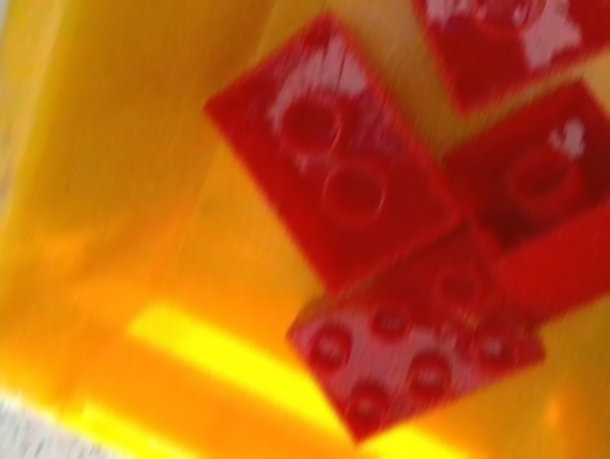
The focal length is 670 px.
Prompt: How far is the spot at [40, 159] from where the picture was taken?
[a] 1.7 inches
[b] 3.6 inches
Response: [b] 3.6 inches

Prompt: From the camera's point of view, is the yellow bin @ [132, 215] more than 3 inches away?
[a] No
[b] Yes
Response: [b] Yes

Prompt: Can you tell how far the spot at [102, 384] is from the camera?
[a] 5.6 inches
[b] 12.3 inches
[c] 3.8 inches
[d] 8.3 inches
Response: [a] 5.6 inches

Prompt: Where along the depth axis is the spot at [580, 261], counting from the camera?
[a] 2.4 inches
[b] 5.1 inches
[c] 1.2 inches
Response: [b] 5.1 inches

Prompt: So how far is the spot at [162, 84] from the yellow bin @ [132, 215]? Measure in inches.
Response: 1.1 inches.

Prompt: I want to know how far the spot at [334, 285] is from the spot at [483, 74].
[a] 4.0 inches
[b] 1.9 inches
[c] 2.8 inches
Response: [b] 1.9 inches

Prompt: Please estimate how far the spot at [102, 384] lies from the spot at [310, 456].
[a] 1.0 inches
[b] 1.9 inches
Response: [b] 1.9 inches

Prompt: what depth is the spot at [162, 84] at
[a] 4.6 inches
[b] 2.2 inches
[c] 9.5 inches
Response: [a] 4.6 inches

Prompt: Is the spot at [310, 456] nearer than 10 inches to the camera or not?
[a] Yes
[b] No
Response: [a] Yes

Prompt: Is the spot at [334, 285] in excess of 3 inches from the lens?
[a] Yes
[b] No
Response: [a] Yes

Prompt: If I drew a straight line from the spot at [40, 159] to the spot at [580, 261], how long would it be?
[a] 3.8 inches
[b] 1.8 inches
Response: [a] 3.8 inches

